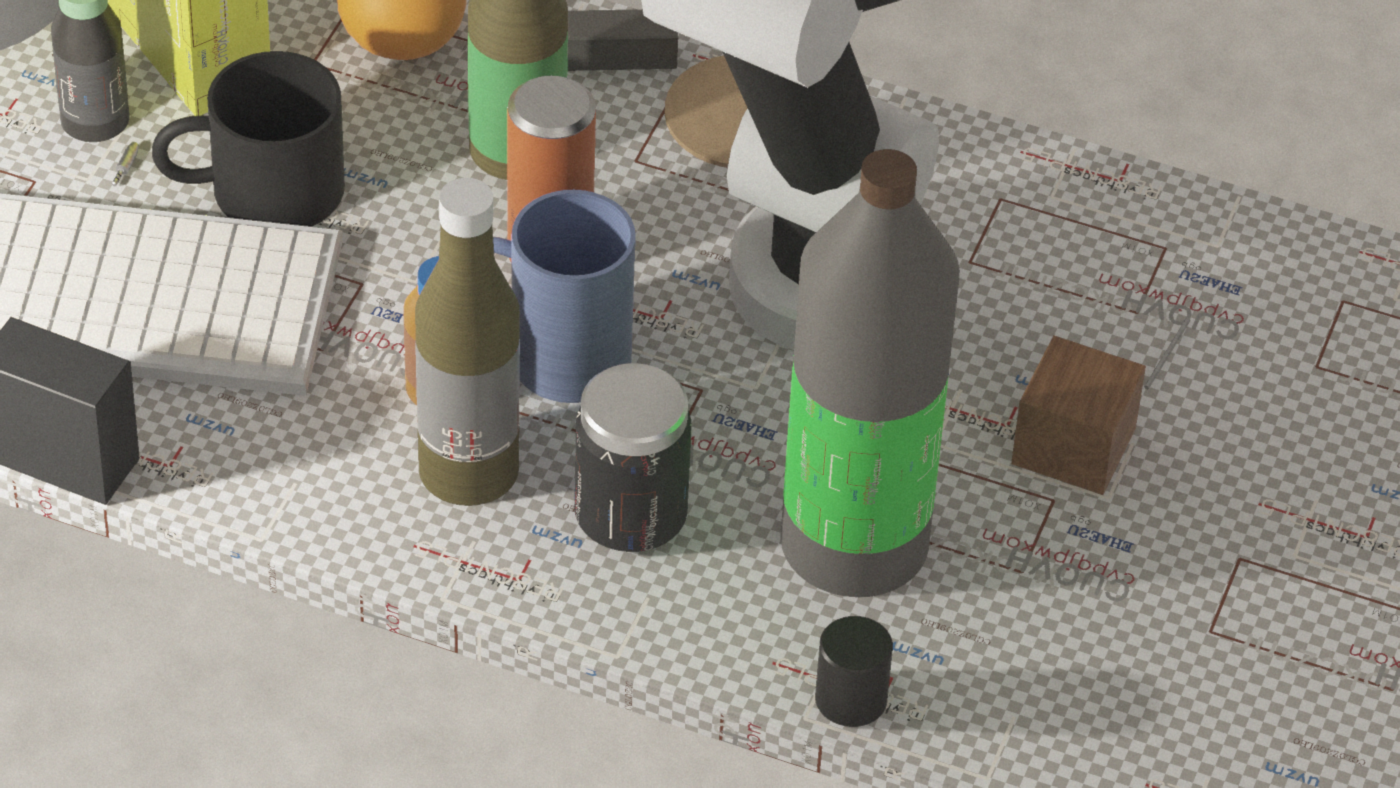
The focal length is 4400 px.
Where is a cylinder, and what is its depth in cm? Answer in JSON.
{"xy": [853, 671], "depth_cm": 246.3}
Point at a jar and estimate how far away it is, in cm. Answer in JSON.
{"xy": [632, 458], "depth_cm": 251.7}
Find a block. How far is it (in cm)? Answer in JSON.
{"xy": [619, 41], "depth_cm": 283.0}
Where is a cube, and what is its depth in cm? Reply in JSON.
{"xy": [1078, 414], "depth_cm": 258.7}
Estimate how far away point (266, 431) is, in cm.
263.5
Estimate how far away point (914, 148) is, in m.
2.612
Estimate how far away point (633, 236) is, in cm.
260.1
